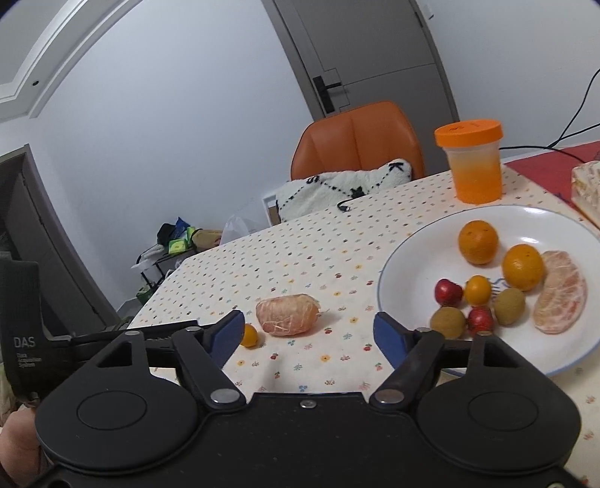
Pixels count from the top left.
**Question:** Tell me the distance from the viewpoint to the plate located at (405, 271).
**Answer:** Approx. 23.8 centimeters

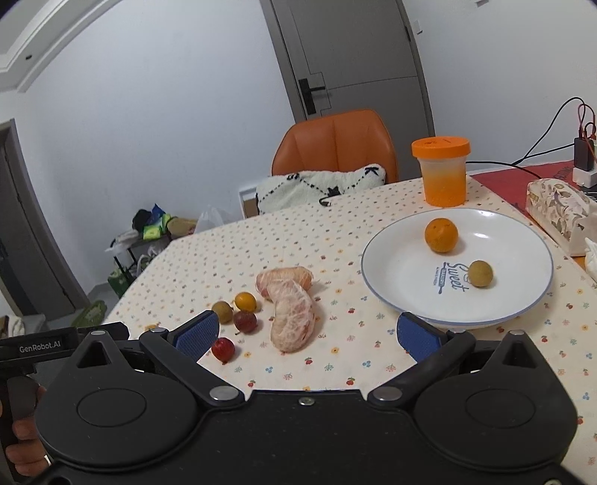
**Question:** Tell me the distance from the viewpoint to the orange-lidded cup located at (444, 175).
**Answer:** Approx. 39.6 centimeters

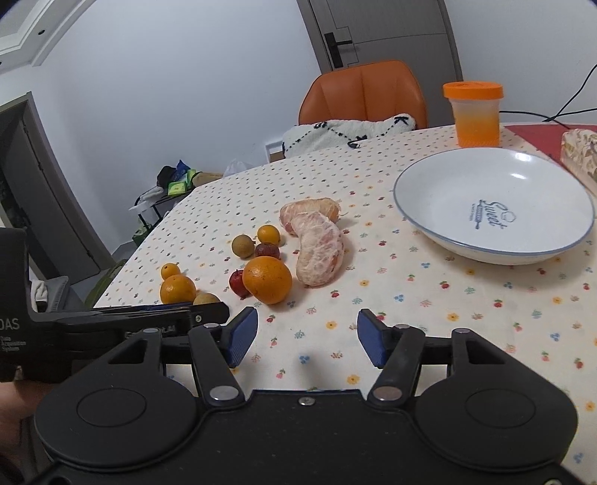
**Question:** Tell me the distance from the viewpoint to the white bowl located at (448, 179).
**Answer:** Approx. 28.4 centimeters

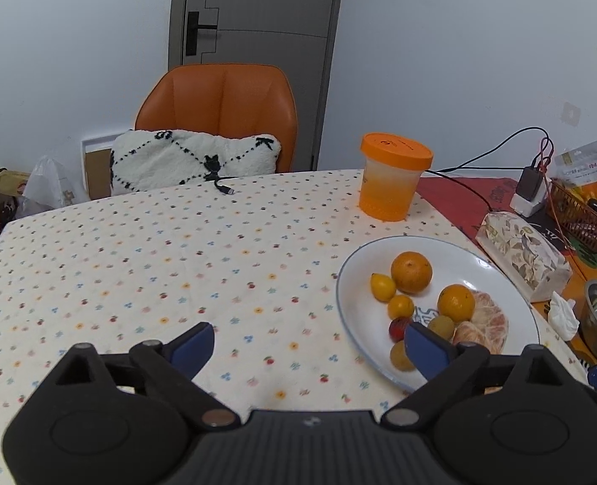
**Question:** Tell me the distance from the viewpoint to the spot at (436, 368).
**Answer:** Approx. 10.6 centimeters

